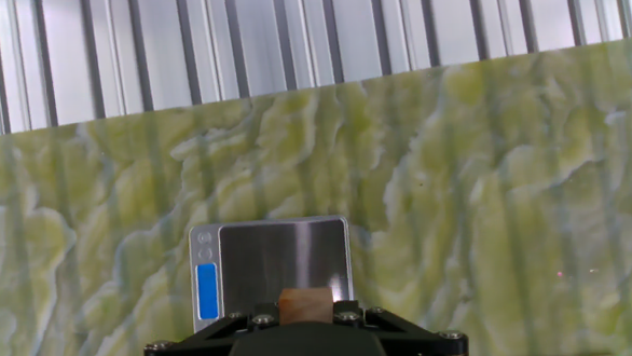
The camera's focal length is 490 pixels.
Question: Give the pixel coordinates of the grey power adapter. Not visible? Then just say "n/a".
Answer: n/a

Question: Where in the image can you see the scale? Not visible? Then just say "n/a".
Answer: (273, 265)

